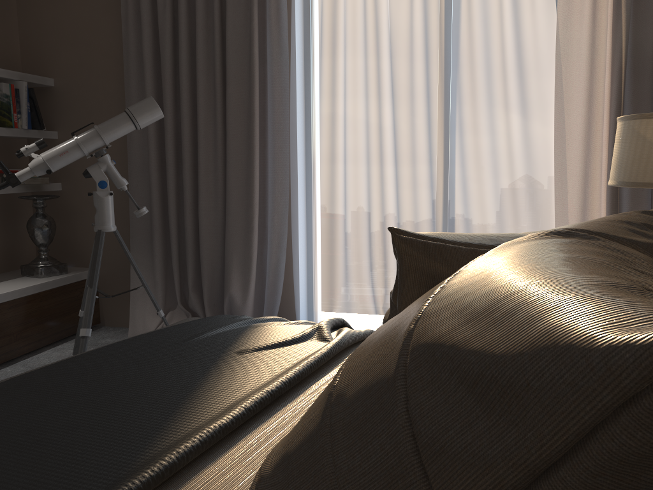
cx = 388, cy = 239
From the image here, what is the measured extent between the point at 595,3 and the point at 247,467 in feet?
9.12

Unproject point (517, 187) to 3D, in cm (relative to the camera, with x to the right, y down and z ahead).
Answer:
(71, -29, 307)

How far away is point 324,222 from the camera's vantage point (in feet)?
10.6

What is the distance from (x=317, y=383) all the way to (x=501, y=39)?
7.69 feet

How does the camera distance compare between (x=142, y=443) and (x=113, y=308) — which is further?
(x=113, y=308)

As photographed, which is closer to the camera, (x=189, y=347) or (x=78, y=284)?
(x=189, y=347)

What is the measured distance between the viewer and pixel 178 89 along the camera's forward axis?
3.31 meters

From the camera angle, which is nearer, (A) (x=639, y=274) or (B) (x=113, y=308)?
(A) (x=639, y=274)

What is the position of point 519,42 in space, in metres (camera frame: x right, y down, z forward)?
(0.69, -1.03, 2.94)

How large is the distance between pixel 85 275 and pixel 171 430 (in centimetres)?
305

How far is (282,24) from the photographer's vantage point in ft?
10.2

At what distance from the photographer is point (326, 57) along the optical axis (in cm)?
309

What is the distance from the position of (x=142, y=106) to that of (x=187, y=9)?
2.54ft

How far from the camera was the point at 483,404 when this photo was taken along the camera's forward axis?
35cm

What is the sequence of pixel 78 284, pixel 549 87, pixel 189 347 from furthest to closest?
pixel 78 284 > pixel 549 87 > pixel 189 347

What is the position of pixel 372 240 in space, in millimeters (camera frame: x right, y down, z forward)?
(-91, 8, 3181)

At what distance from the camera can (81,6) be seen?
11.3ft

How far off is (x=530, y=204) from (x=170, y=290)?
219 centimetres

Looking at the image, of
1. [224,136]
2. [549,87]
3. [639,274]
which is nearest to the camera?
[639,274]

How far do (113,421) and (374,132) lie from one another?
92.2 inches

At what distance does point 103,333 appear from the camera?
3548mm

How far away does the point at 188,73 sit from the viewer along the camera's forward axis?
3.21 meters

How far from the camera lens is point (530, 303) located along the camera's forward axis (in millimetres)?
355
